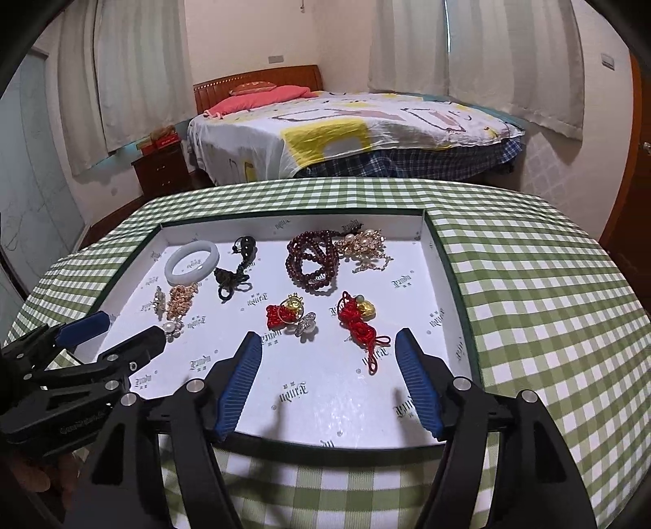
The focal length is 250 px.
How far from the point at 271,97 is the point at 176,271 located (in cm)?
203.3

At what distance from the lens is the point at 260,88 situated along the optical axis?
1657 mm

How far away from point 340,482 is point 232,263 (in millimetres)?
221

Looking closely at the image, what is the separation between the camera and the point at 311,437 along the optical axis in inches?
4.82

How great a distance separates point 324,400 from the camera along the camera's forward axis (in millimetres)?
140

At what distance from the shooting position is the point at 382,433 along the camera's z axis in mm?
120

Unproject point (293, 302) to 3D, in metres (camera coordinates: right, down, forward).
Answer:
(-0.028, 0.024, 0.194)

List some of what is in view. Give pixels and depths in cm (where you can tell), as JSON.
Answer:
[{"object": "ring", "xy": [305, 326]}, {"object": "red knot charm", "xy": [360, 326], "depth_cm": 16.9}, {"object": "green-and-white checked cloth", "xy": [529, 305], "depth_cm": 17.3}]

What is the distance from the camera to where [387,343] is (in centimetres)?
16.6

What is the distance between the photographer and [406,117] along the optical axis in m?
0.669

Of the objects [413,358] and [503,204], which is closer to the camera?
[413,358]

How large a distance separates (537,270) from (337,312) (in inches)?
8.93

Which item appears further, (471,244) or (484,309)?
(471,244)

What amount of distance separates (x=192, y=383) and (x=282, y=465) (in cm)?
8.5

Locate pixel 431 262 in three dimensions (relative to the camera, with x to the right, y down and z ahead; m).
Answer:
(0.091, -0.009, 0.209)

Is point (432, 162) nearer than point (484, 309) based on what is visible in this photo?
No

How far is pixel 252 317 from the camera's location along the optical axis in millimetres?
194

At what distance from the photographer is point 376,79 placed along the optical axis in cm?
158.8
